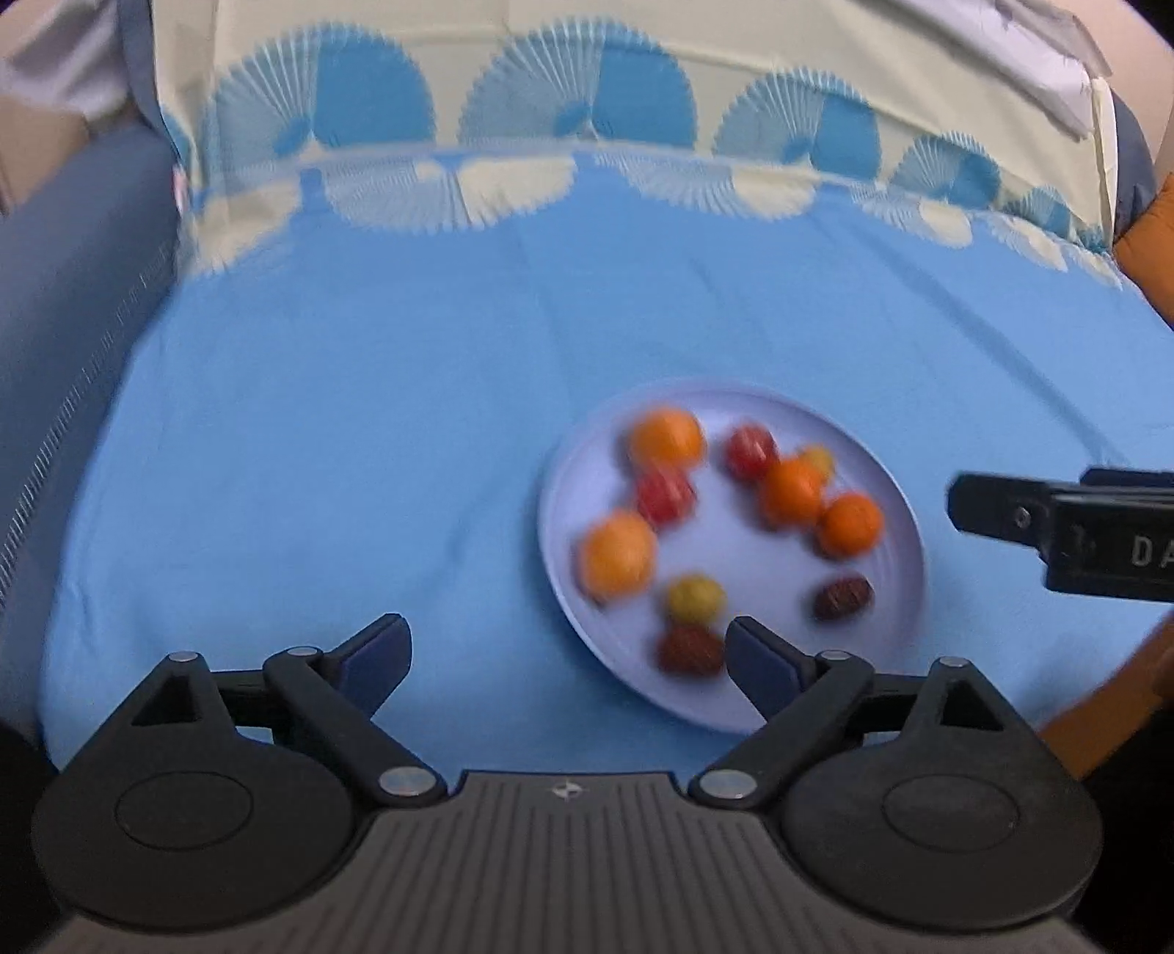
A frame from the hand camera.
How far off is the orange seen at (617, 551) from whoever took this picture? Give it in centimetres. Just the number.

23.2

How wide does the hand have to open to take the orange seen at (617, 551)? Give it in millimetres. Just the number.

36

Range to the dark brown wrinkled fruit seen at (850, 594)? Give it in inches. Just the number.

9.2

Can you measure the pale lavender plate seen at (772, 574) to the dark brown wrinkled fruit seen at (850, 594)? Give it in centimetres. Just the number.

4.1

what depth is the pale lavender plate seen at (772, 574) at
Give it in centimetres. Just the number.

25.8

